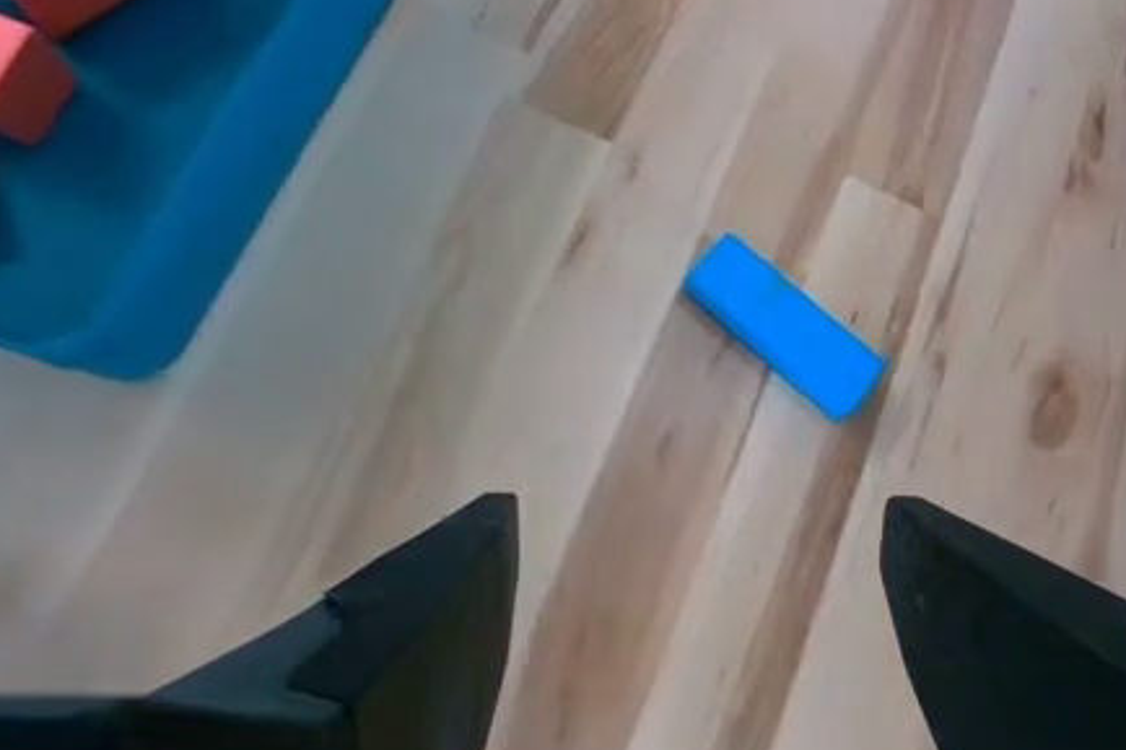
[INFO] true width of the blue block located at x=740, y=289: 27 mm
[INFO] the blue block located at x=740, y=289 depth estimate: 299 mm
[INFO] max dimension of the blue block located at x=740, y=289: 75 mm
